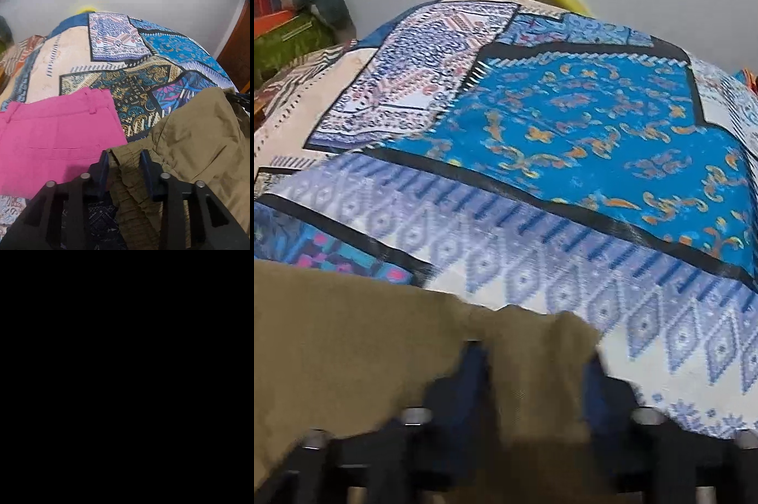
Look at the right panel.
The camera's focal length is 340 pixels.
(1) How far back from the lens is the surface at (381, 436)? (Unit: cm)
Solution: 6.6 cm
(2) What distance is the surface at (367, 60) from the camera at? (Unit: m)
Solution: 0.465 m
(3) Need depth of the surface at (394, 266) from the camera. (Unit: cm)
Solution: 17.9 cm
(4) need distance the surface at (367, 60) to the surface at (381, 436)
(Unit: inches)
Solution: 22.6 in
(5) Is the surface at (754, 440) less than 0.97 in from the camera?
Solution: No
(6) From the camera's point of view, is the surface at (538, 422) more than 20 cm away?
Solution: No
